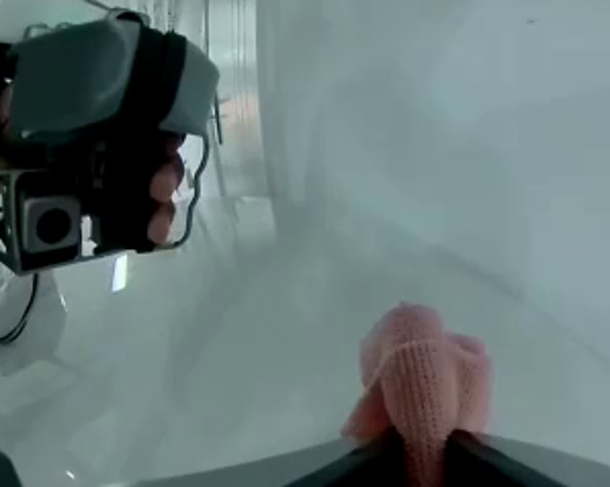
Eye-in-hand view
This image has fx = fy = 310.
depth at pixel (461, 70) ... 0.25 metres
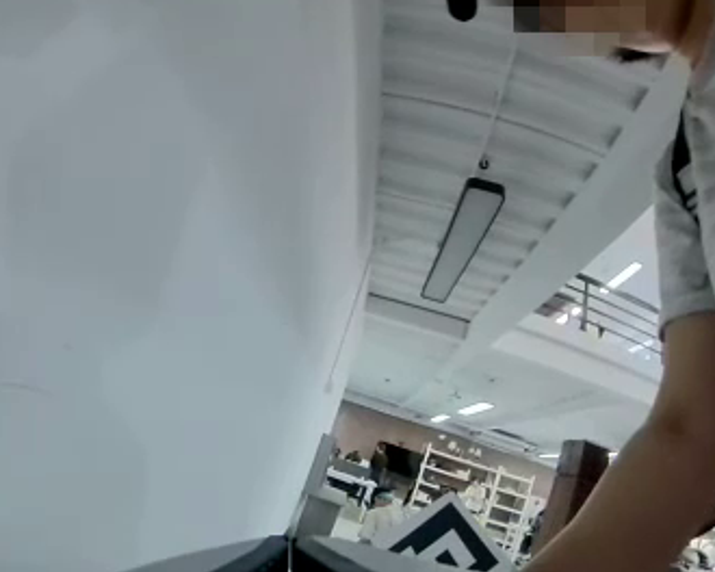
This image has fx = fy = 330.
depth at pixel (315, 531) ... 2.52 metres
